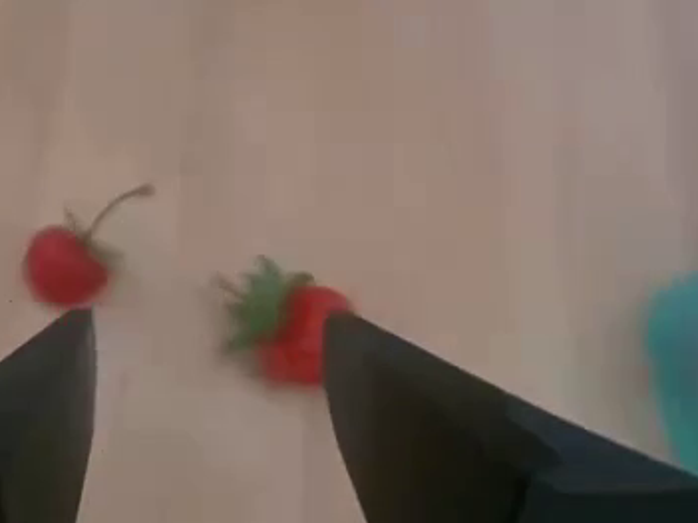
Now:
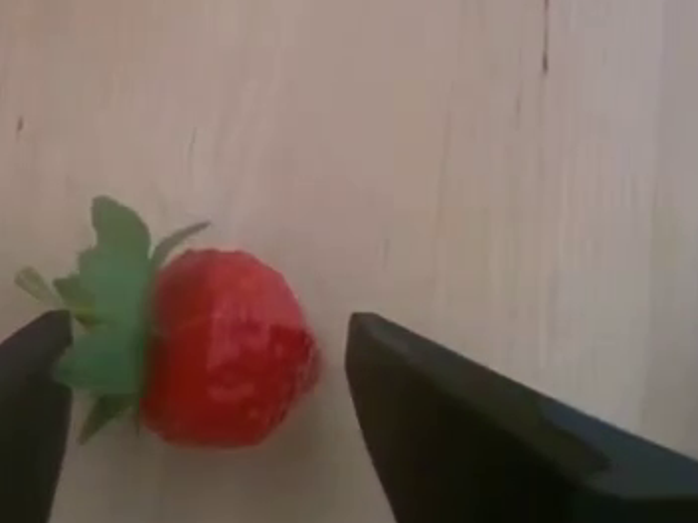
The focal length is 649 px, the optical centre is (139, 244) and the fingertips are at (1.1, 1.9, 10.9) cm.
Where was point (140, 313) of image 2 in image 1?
[278, 306]
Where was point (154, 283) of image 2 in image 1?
[285, 293]
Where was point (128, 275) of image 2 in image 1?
[273, 287]
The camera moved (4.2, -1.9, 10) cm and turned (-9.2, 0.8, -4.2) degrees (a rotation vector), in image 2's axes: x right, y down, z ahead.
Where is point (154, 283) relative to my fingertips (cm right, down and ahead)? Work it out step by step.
Match in image 1: (285, 293)
Lens distortion: small
Without the rotation = (285, 293) rotated by (9.2, -0.8, 4.2) degrees = (275, 199)
Disparity in x = 275 - 154 = 121 px
Pixels from centre = 275 - 139 = 136 px
Depth = (focal length * move right - pixels from centre * move ahead) / disparity = (649 * 4.2 - 136 * 10) / 121 = (2725.8 - 1360) / 121 = 1365.8 / 121 = 11.3 cm
Right of the camera = (x - centre x) * depth / focal length = (154 - 139) * 11.3 / 649 = 0.3 cm
Down from the camera = (y - centre y) * depth / focal length = (283 - 244) * 11.3 / 649 = 0.7 cm
From the fingertips = (right, down, depth) - fingertips = (0.3, 0.7, 11.3) - (1.1, 1.9, 10.9) = (-0.8, -1.2, 0.4) cm
Is that point where the fingertips would close? maybe
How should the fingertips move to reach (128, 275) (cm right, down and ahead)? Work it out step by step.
Match in image 1: (273, 287)
Lens distortion: small
Without the rotation = (273, 287) rotated by (9.2, -0.8, 4.2) degrees = (264, 192)
Disparity in x = 264 - 128 = 136 px
Pixels from centre = 264 - 139 = 125 px
Depth = (focal length * move right - pixels from centre * move ahead) / disparity = (649 * 4.2 - 125 * 10) / 136 = (2725.8 - 1250) / 136 = 1475.8 / 136 = 10.9 cm
Right of the camera = (x - centre x) * depth / focal length = (128 - 139) * 10.9 / 649 = -0.2 cm
Down from the camera = (y - centre y) * depth / focal length = (275 - 244) * 10.9 / 649 = 0.5 cm
From the fingertips = (right, down, depth) - fingertips = (-0.2, 0.5, 10.9) - (1.1, 1.9, 10.9) = (-1.3, -1.4, 0.0) cm
Is that point where the fingertips would close? maybe
